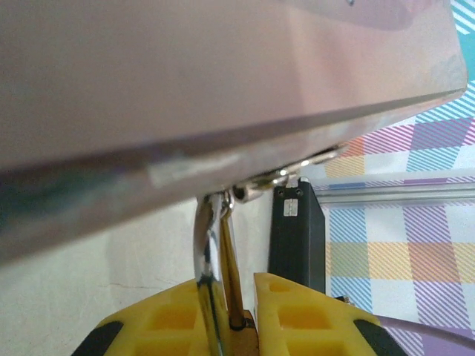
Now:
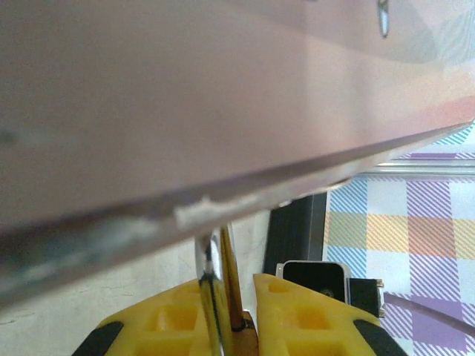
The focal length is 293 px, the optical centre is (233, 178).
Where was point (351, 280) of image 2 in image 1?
hidden
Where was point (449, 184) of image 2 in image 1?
[444, 208]
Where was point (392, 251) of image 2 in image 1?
[396, 279]
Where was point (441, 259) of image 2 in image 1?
[446, 284]
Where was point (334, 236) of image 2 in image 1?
[336, 267]
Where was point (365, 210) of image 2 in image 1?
[365, 238]
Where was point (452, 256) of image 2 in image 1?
[456, 281]
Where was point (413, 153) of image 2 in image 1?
[406, 179]
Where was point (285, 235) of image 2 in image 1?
[285, 269]
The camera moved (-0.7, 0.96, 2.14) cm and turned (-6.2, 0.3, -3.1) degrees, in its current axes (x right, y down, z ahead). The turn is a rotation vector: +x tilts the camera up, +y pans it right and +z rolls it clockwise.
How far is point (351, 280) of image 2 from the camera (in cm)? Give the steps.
Match in image 1: hidden, so can't triangulate
Depth ≈ 18.8 cm
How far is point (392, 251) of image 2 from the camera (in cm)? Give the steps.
Match in image 1: (396, 279)
Lens distortion: small
Without the rotation = (396, 279) rotated by (6.2, -0.3, 3.1) degrees = (384, 253)
Parallax in x = 384 − 392 = -8 px, too small to triangulate
Depth ≈ 66.0 cm
